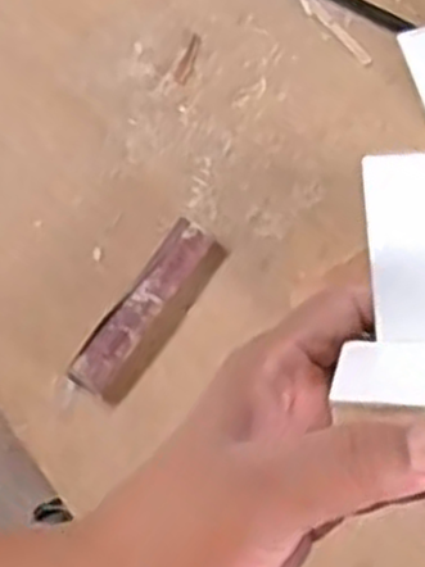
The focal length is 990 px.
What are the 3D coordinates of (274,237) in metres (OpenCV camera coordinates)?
(0.032, -0.024, 0.517)

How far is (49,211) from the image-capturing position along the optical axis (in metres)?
0.53

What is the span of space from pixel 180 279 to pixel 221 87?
0.387ft

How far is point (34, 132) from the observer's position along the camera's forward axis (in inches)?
21.74

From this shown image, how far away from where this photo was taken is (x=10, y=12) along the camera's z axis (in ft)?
1.92

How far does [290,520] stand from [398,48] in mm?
336

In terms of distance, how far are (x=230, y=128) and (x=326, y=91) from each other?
58mm

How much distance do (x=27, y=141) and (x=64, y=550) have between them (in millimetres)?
287

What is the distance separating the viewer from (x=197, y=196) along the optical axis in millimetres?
530

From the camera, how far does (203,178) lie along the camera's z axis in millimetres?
533

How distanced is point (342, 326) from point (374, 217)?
0.04 meters

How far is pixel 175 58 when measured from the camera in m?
0.56

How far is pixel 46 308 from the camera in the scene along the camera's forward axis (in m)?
0.51

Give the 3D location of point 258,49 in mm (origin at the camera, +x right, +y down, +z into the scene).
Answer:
(26, -134, 558)

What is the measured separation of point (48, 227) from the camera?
53.0 cm

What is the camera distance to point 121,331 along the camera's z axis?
49.4cm

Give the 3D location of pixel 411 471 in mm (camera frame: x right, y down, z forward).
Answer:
(54, 51, 279)
